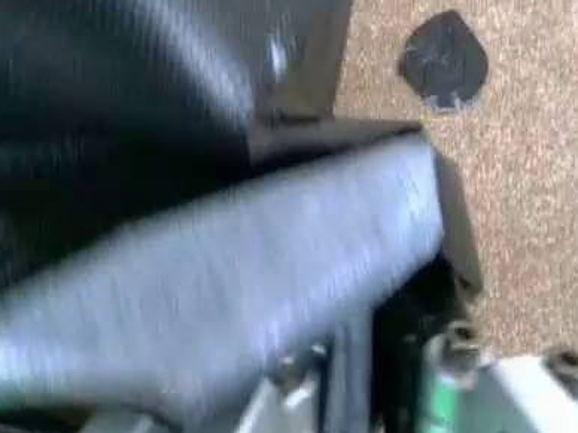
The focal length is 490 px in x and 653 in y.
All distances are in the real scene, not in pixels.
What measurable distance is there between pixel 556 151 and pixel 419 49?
11.4 cm

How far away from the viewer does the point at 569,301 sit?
314mm

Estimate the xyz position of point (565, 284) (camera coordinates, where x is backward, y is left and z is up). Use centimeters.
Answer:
(-31.7, -18.1, -3.4)

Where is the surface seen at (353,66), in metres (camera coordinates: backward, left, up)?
(-0.388, -0.051, 0.090)

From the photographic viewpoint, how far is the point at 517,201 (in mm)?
336

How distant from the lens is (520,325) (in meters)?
0.32

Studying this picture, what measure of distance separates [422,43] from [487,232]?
0.12m

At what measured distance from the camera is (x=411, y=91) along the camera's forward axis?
375 mm

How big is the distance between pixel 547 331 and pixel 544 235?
0.05m

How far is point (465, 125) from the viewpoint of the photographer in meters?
0.36

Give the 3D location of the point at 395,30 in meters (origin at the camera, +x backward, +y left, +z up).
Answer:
(-0.390, -0.085, 0.112)

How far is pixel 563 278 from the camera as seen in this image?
318mm

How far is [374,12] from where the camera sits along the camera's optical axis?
15.64 inches

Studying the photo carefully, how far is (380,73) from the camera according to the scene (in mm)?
383

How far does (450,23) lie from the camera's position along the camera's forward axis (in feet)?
1.25
